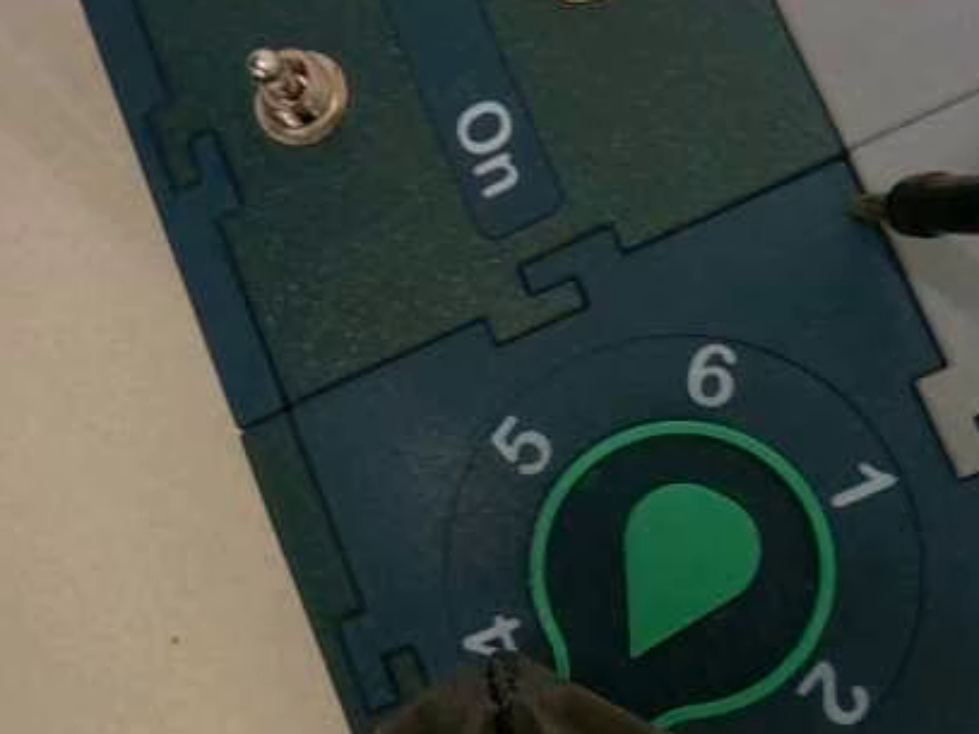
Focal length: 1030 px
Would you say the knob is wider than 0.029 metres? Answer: Yes
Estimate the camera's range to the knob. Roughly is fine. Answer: The camera is 0.14 metres from the knob.
